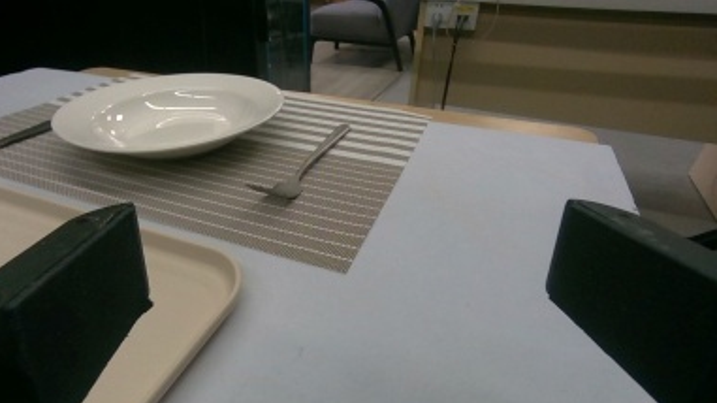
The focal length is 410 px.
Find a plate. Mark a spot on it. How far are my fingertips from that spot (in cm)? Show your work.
Where the fingertips would meet: pixel (349, 247), depth ≈ 11.2 cm
Plate: pixel (166, 115), depth ≈ 44.4 cm
Forward = object depth - fingertip depth = 44.4 - 11.2 = 33.2 cm
Right of the fingertips ≈ -17.3 cm
Down from the fingertips ≈ -12.4 cm
Distance = sqrt(forward^2 + right^2 + down^2) = sqrt(33.2^2 + (-17.3)^2 + (-12.4)^2) = 39.4 cm
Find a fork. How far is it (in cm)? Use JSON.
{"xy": [286, 191], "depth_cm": 32.4}
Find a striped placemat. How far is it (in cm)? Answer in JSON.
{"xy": [189, 193], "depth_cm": 32.6}
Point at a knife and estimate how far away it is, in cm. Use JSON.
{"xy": [40, 128], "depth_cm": 43.4}
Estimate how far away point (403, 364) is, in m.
0.194
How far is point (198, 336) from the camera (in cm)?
19.3
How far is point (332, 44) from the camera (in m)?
3.879
